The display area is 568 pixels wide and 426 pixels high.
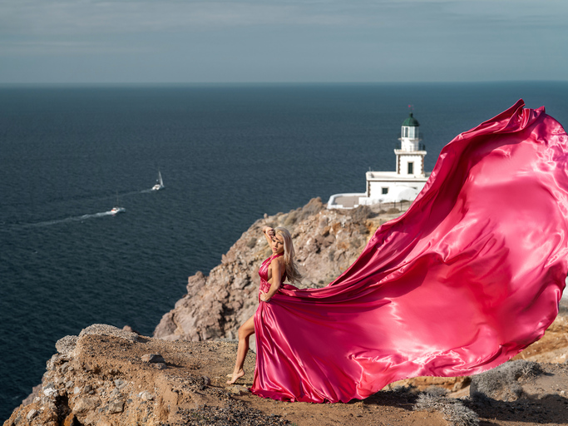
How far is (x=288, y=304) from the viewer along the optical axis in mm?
9211

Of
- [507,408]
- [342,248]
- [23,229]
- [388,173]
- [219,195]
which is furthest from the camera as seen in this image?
[219,195]

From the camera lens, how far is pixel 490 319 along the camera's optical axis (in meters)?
8.69

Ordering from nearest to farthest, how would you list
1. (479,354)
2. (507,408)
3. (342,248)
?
(479,354) → (507,408) → (342,248)

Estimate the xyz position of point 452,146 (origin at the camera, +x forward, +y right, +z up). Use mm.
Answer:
(8843, 2426, 950)

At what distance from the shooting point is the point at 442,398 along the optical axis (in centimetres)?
970

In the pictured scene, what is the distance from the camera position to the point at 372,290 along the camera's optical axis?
9324 mm

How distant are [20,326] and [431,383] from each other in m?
31.2

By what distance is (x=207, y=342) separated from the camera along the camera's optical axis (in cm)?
1341

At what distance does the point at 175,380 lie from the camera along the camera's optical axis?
9130 millimetres

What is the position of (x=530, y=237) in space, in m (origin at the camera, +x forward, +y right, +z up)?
(8.55, 3.42, -0.34)

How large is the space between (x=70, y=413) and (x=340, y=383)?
167 inches

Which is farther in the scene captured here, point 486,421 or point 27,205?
point 27,205

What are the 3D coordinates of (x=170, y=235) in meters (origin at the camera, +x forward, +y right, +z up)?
(60.44, -11.09, -2.24)

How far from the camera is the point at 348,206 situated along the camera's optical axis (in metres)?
43.0

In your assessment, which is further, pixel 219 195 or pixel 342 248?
pixel 219 195

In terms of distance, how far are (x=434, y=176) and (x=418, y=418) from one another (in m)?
3.43

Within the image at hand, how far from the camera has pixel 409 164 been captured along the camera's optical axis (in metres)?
47.5

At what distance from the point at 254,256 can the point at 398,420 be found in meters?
26.2

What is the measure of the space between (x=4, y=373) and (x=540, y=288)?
1321 inches

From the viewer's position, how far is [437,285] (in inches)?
361

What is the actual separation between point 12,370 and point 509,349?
3298 centimetres

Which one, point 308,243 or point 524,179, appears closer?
point 524,179
